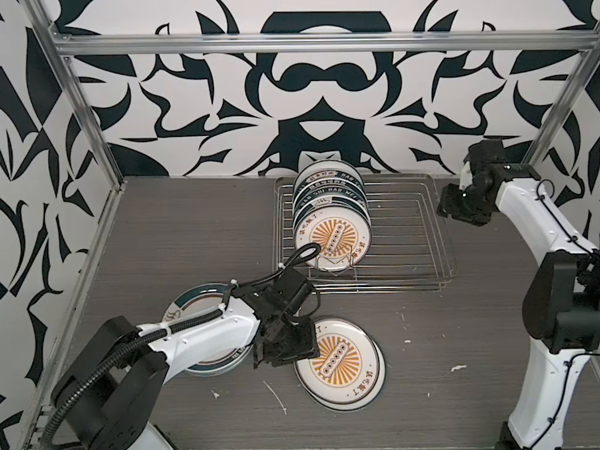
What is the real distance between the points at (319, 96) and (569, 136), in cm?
63.7
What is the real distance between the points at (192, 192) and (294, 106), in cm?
39.5
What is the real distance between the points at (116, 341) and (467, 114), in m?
1.004
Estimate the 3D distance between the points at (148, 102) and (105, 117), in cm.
12.8
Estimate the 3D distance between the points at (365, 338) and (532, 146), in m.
0.733
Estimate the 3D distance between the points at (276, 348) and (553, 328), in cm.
42.1
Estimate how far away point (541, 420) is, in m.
0.626
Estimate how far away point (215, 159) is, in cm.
122.0
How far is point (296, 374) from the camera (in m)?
0.834
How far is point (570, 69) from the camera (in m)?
1.015
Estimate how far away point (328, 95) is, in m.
1.071
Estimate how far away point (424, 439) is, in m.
0.805
